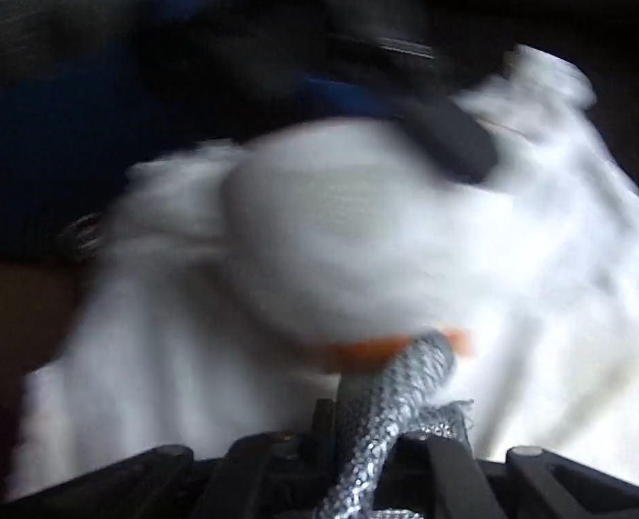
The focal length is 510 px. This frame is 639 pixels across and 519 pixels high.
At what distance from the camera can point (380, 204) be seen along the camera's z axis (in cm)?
12.4

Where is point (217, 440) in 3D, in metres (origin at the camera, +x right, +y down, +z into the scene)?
(-0.039, 0.066, 0.178)

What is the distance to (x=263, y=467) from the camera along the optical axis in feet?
0.274

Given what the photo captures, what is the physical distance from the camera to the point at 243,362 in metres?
0.198

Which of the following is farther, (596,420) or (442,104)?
(596,420)

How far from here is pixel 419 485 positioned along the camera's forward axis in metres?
0.090

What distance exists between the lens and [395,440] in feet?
0.336

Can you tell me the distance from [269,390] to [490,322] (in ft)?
0.312

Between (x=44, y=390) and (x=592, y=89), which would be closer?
(x=44, y=390)

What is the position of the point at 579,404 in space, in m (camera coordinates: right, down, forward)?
(0.102, 0.057, 0.176)

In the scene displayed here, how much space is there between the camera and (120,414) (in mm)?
186

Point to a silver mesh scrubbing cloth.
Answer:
(390, 409)

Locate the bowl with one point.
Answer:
[342, 232]

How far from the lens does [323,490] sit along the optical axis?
94 millimetres

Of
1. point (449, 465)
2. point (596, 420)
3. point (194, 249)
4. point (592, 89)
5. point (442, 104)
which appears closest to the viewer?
point (449, 465)

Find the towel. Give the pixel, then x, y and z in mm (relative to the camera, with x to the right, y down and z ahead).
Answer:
(588, 355), at (113, 40, 191)

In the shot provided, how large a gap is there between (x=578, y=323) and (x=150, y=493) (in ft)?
0.630

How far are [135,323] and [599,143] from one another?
28.7 centimetres

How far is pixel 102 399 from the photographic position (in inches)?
7.50

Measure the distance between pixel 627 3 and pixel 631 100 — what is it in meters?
0.146
